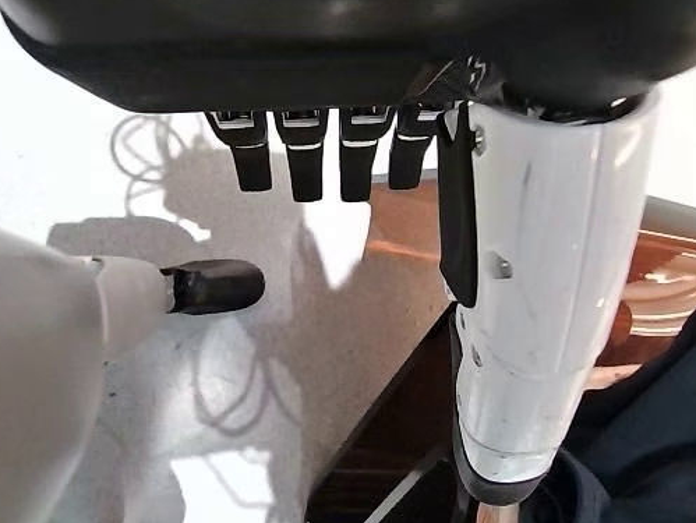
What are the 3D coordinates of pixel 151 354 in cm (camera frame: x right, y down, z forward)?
(-22.1, 10.4, 50.2)

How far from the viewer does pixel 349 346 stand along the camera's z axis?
567 mm

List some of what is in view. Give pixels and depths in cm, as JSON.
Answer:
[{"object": "basket", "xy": [424, 363], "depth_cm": 33.9}]

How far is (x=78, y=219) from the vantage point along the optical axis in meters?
0.484

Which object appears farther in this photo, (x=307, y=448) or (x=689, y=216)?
(x=307, y=448)

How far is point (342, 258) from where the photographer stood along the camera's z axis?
567 millimetres

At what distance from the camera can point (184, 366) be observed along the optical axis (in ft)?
1.680

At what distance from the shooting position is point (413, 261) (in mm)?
593

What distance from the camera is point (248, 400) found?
53.2 centimetres

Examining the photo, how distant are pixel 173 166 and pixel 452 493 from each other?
0.429 meters

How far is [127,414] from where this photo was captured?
495 millimetres

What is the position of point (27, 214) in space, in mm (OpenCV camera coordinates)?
(-349, -51, 472)

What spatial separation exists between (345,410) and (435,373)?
25.0cm

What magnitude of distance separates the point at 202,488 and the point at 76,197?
355mm

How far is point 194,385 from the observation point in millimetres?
515

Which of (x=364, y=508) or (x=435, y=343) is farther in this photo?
(x=364, y=508)

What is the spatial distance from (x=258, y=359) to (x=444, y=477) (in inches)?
11.57
